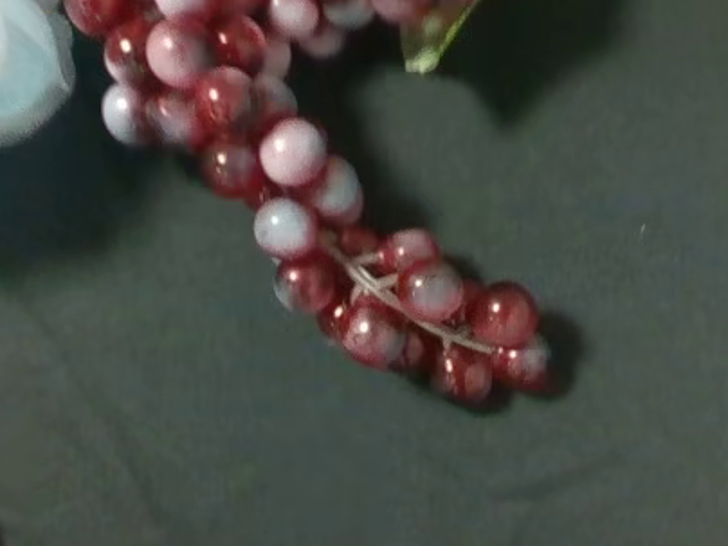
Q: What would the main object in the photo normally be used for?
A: It looks like imitation fruit, which is normally used for decoration.
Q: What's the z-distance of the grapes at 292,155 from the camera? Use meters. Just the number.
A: 0.316
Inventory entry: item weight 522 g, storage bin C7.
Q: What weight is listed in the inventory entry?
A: 522 g
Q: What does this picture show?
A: A bunch of shiny red and whitish grapes, which look artificial, lies on a dark grey-green surface, with part of a pale bluish object at the top left.
